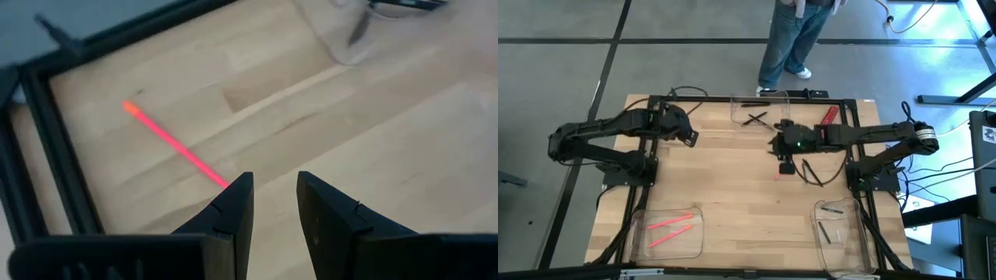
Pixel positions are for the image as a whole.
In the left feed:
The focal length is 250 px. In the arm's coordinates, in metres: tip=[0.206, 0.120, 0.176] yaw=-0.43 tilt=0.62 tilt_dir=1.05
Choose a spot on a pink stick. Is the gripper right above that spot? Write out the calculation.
Pink stick: pixel (175, 144)
Spot straight below the gripper: (249, 201)
Error right in the picture ≈ -0.089 m
Error up in the picture ≈ 0.067 m
Picture right, in the arm's axes = (cos(yaw), sin(yaw)) = (cos(-0.43), sin(-0.43)) = (0.909, -0.417)
Picture up, in the arm's axes = (-sin(yaw), cos(yaw)) = (0.417, 0.909)
Move = error right × picture right + error up × picture up = -0.089 × (0.909, -0.417) + 0.067 × (0.417, 0.909) = (-0.053, 0.098) m
Goal = tip + move = (0.206, 0.120) + (-0.053, 0.098) = (0.153, 0.218) m
Distance to move = √((-0.053)² + 0.098²) = 0.111 m
Lined up (within 0.02 m)? 0.111 ≥ 0.02, so no
